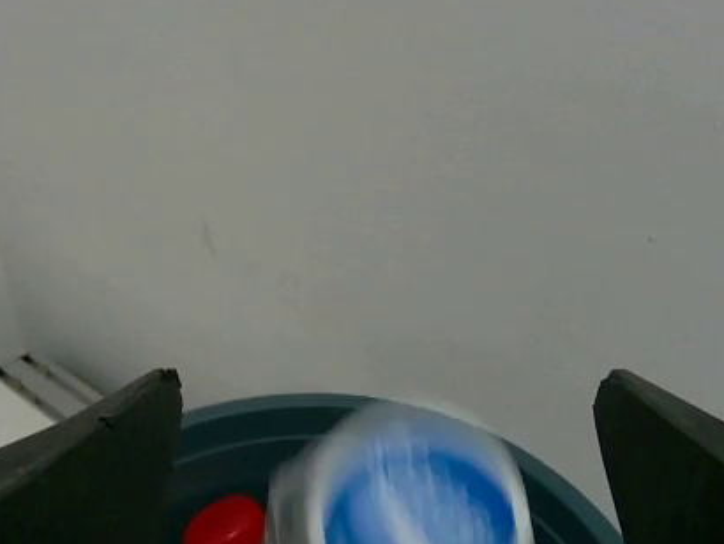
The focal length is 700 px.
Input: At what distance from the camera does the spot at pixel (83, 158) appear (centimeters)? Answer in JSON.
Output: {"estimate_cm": 60.3}
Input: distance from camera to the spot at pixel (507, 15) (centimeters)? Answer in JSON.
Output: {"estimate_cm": 31.2}
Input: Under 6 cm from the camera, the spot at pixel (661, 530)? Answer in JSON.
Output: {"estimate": false}
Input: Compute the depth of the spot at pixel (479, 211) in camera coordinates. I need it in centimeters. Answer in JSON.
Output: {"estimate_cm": 36.0}
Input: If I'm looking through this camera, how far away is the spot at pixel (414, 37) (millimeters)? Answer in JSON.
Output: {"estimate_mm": 348}
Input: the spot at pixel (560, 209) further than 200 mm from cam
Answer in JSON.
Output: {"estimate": true}
